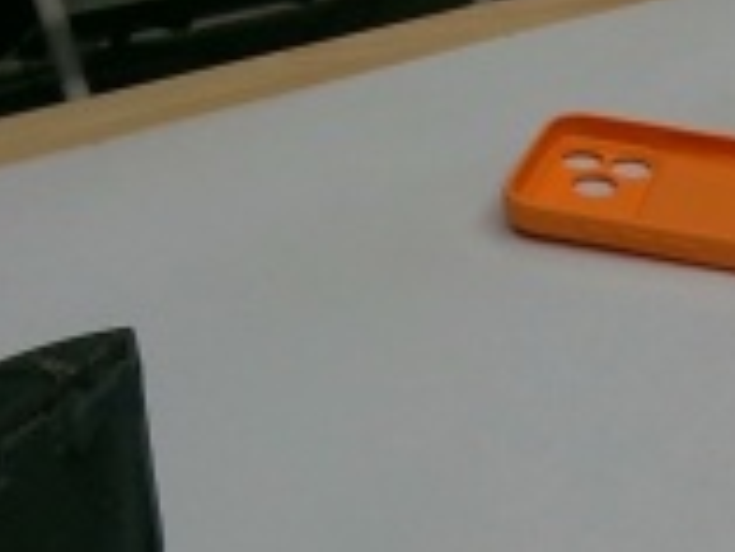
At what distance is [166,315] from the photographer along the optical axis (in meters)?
0.331

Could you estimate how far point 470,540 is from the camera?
23.8 cm

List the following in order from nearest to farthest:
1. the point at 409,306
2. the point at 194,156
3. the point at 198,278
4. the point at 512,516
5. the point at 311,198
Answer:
the point at 512,516 → the point at 409,306 → the point at 198,278 → the point at 311,198 → the point at 194,156

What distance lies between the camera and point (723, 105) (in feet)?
1.374

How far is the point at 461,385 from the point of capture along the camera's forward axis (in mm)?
286

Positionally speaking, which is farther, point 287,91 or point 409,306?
point 287,91

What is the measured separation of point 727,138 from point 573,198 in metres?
0.066

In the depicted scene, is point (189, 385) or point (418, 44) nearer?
point (189, 385)

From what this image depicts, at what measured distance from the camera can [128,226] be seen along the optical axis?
38.1 centimetres

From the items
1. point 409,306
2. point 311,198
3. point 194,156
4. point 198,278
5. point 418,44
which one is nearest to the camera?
point 409,306

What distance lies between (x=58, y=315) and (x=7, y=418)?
0.268 meters

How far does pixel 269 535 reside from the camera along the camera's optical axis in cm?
24.8

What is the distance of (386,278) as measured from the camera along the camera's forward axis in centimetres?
33.5

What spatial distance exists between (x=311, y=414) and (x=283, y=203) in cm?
12.1

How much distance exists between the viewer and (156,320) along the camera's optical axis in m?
0.330

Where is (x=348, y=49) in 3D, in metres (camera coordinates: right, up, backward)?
(-0.007, 0.120, -0.559)

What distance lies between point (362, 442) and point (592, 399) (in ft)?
0.207

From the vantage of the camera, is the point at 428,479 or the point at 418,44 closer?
the point at 428,479

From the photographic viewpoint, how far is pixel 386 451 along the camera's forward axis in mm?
268

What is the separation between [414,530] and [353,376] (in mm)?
63

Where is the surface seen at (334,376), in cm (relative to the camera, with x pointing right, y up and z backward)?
(-0.8, -2.9, -29.6)

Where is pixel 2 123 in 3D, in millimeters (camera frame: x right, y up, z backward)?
(-163, 69, -511)

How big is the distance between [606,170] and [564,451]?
150 millimetres
